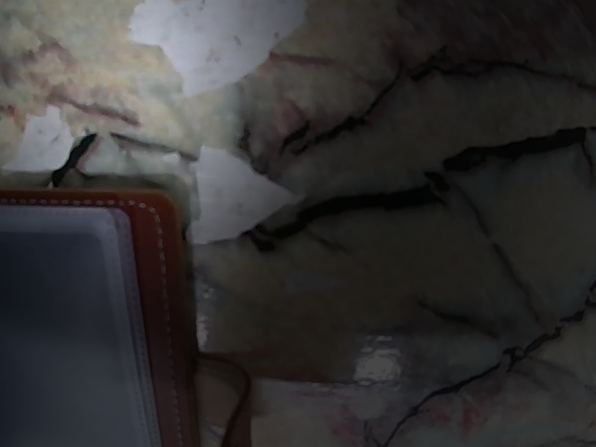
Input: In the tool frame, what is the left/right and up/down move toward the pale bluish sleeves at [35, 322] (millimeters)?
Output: 48 left / 5 up
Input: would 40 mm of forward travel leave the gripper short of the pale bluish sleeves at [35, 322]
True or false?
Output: false
